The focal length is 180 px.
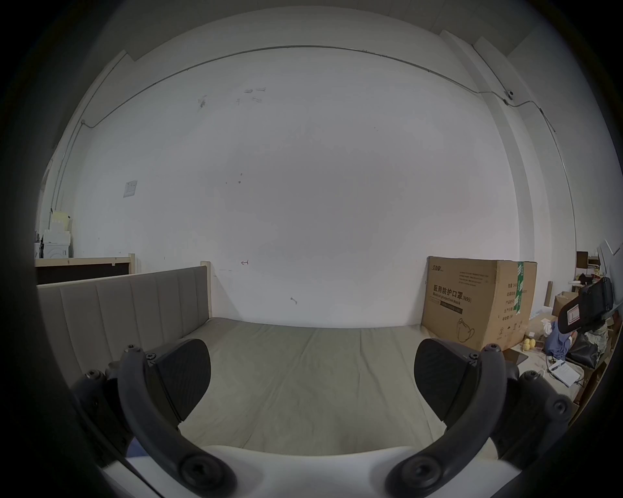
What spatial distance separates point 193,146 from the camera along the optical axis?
1.157 metres

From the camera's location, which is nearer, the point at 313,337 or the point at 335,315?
the point at 313,337

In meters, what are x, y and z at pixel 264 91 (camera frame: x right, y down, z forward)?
(-0.404, -1.363, 1.159)

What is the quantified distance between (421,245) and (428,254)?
0.085 meters

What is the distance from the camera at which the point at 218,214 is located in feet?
3.774

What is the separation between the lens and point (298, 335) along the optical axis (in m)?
0.974

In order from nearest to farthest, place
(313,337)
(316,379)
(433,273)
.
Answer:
(316,379) < (313,337) < (433,273)

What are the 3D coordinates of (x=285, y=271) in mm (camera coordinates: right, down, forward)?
(-169, 136, 1145)

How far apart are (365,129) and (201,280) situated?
5.082ft

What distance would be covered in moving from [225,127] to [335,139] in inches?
34.60

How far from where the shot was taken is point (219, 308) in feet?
3.739

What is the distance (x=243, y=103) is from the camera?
115.8cm

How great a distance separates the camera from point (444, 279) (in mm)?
938

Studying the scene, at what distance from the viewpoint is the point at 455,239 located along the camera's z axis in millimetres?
1132

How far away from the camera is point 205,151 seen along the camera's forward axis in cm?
115.6

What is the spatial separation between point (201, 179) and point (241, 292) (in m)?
0.895

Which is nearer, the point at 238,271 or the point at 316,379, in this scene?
the point at 316,379

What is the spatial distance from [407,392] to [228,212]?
4.481 ft

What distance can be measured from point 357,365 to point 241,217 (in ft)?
3.555

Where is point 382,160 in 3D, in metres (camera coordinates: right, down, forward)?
(0.495, -0.635, 1.142)

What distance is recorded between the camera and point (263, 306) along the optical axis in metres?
1.142

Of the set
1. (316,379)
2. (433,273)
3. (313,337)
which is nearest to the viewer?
(316,379)

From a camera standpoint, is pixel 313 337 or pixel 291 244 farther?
pixel 291 244
